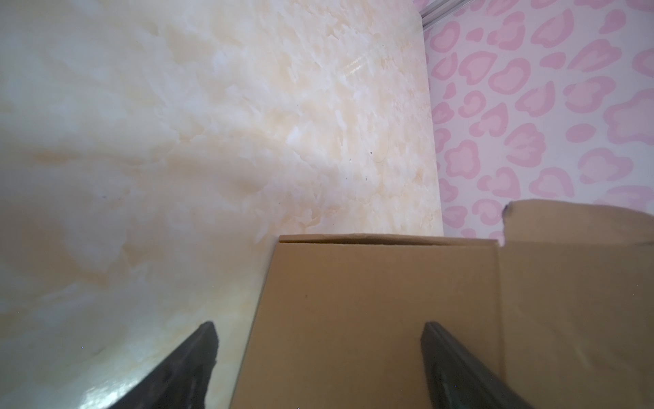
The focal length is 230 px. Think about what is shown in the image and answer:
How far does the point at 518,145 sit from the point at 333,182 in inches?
19.48

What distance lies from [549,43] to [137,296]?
30.21 inches

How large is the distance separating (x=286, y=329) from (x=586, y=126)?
64.2 centimetres

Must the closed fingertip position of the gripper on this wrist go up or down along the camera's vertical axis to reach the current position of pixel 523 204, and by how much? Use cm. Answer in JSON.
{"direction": "up", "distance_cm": 5.0}

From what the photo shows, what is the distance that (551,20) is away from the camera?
1.556 feet

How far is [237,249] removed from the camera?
175 mm

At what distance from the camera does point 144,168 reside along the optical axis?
13.9 cm

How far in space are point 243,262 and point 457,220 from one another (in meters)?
0.572

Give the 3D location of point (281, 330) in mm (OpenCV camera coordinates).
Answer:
(-26, 82, 158)

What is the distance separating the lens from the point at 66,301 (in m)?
0.111

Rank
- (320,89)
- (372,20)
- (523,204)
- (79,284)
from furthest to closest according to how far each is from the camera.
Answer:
(372,20) → (320,89) → (79,284) → (523,204)

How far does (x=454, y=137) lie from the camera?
58.9 centimetres

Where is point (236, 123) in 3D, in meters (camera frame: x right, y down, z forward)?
(-0.068, -0.061, 0.187)

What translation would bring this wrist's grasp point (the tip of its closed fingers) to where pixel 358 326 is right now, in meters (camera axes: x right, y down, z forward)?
(0.021, 0.012, 0.029)

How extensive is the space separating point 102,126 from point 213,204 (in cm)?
7.1

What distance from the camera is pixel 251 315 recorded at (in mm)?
177

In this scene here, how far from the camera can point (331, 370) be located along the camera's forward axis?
123mm

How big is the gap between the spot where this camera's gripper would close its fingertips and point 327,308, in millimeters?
47

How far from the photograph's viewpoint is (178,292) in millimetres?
145

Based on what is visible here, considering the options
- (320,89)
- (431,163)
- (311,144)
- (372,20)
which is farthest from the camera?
(431,163)

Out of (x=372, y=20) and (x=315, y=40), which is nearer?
(x=315, y=40)

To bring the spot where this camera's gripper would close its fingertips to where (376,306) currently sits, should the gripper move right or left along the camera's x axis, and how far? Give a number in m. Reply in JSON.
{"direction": "right", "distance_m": 0.030}

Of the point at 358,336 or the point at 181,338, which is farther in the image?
the point at 181,338

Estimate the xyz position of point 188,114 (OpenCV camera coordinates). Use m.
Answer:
(-0.092, -0.059, 0.161)

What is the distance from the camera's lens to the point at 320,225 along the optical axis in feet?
0.798

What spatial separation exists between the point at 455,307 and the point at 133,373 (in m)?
0.169
